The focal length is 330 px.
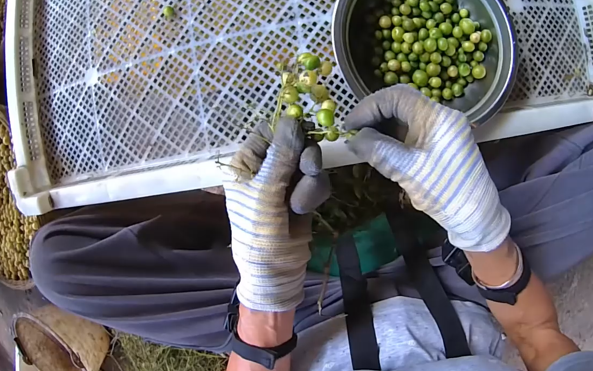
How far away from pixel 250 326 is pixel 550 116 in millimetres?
376

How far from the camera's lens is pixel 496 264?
0.801ft

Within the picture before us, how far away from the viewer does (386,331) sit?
13.08 inches

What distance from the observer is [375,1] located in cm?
29.8

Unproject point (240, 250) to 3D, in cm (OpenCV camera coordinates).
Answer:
(-4.1, 4.8, 24.3)

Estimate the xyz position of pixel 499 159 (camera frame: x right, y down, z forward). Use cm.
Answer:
(32.6, -3.6, 46.1)

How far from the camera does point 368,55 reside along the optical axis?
1.012 feet

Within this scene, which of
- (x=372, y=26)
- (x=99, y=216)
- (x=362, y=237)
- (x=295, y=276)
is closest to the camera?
(x=295, y=276)

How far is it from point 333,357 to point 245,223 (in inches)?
8.11

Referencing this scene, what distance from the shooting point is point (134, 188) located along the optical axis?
1.064 ft

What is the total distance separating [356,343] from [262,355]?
0.11 m

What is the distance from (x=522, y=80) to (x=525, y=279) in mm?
224

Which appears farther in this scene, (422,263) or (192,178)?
(422,263)

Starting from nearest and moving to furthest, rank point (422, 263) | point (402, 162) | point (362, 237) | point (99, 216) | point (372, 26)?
point (402, 162)
point (372, 26)
point (99, 216)
point (422, 263)
point (362, 237)

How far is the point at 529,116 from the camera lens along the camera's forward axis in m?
0.28

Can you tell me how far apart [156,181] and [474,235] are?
11.67 inches

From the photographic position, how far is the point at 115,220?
35.4cm

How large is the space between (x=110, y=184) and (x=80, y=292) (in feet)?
0.42

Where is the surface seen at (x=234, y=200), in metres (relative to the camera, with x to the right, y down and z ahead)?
(-0.047, 0.012, 0.250)

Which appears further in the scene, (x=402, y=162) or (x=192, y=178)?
(x=192, y=178)

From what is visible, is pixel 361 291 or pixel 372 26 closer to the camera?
pixel 372 26

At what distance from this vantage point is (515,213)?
33.9 centimetres

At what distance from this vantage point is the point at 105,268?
0.32 m
